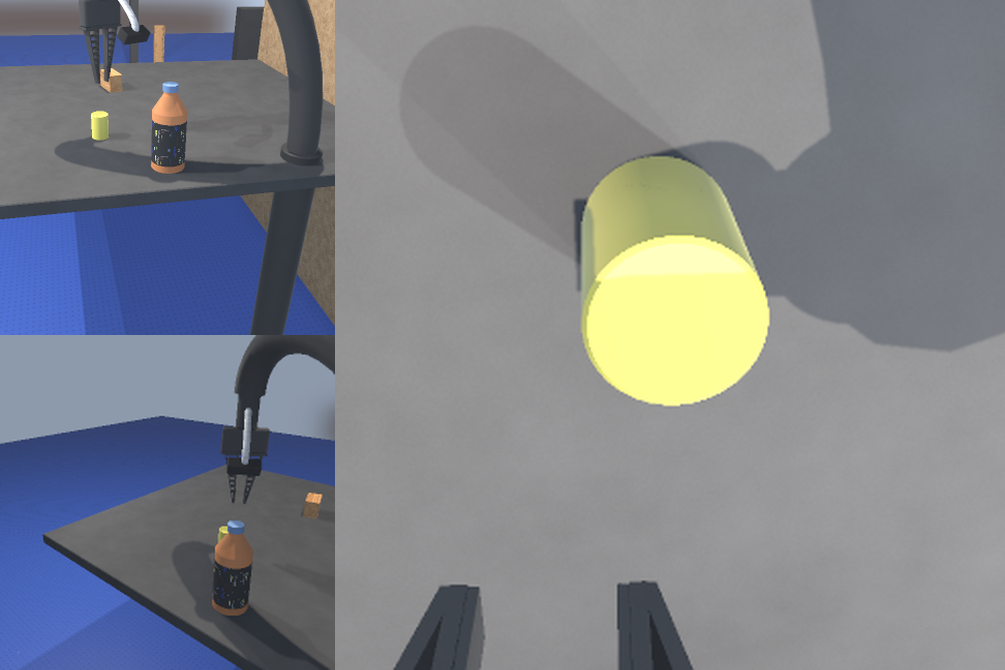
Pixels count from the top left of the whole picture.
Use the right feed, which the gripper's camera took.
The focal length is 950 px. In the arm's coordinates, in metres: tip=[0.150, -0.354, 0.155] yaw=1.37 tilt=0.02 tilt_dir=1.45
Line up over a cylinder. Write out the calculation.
Cylinder: pixel (669, 285)
Going straight down, the gripper lands at: (564, 283)
Error right in the picture ~ 0.024 m
Error up in the picture ~ 0.024 m
Picture right, in the arm's axes = (cos(yaw), sin(yaw)) = (cos(1.37), sin(1.37)) = (0.199, 0.980)
Picture up, in the arm's axes = (-sin(yaw), cos(yaw)) = (-0.980, 0.199)
Move = error right * picture right + error up * picture up = 0.024 * (0.199, 0.980) + 0.024 * (-0.980, 0.199) = (-0.019, 0.028) m
Goal = tip + move = (0.150, -0.354) + (-0.019, 0.028) = (0.131, -0.326) m
Distance to move = sqrt((-0.019)**2 + 0.028**2) = 0.034 m
Lined up before moving (within 0.02 m)? 0.034 >= 0.02, so no
